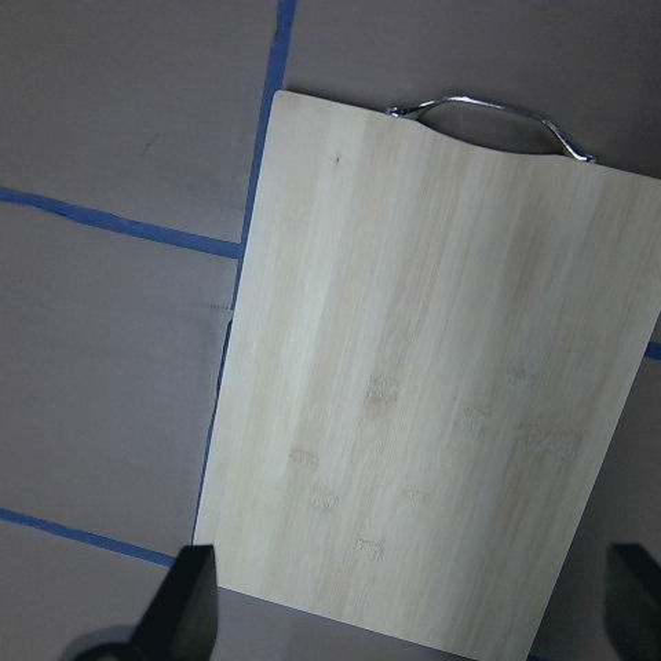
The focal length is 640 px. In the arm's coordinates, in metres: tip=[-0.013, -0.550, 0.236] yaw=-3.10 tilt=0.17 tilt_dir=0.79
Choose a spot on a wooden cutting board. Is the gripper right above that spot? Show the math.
Wooden cutting board: at (449, 306)
Where the gripper would land: (428, 340)
Gap right in the picture ≈ 0.013 m
Gap up in the picture ≈ 0.020 m
Picture right, in the arm's axes = (cos(yaw), sin(yaw)) = (cos(-3.10), sin(-3.10)) = (-0.999, -0.042)
Picture up, in the arm's axes = (-sin(yaw), cos(yaw)) = (0.042, -0.999)
Move = gap right · picture right + gap up · picture up = 0.013 · (-0.999, -0.042) + 0.020 · (0.042, -0.999) = (-0.012, -0.021) m
Goal = tip + move = (-0.013, -0.550) + (-0.012, -0.021) = (-0.025, -0.571) m
Length of the move = √((-0.012)² + (-0.021)²) = 0.024 m
Lined up (within 0.02 m)? 0.024 ≥ 0.02, so no
